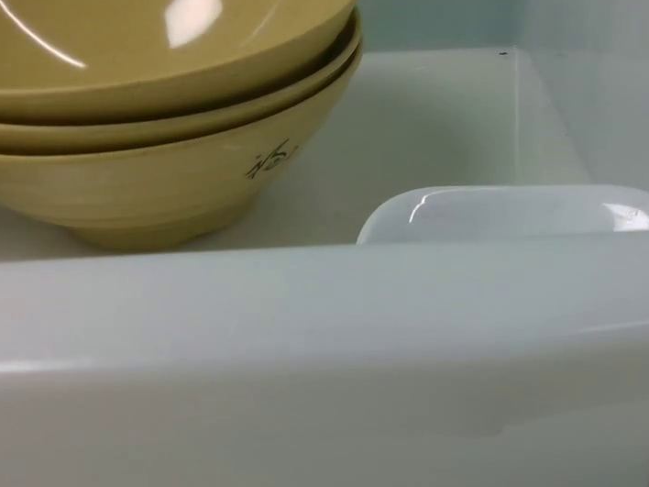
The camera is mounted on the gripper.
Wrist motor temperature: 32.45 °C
**How far back from the lens is the white bin seen at (369, 316)? Measure in cm.**
Approximately 13.2cm

**So how far away from us is the surface at (587, 3) in this picture? Measure in cm.**
Approximately 43.8cm

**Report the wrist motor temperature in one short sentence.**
The wrist motor temperature is 32.45 °C.

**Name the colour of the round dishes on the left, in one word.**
Yellow

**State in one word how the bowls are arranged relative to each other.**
Stacked

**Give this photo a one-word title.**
Tableware

